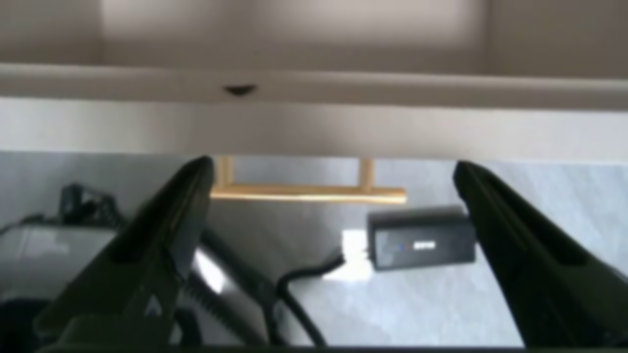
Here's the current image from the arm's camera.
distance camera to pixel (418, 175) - 642 millimetres
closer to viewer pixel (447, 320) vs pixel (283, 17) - pixel (283, 17)
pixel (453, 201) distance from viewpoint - 649 millimetres
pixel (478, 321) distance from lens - 673 millimetres
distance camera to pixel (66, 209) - 429 millimetres
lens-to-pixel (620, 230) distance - 650 millimetres
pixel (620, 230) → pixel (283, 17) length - 802 millimetres
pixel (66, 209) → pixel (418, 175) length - 593 millimetres
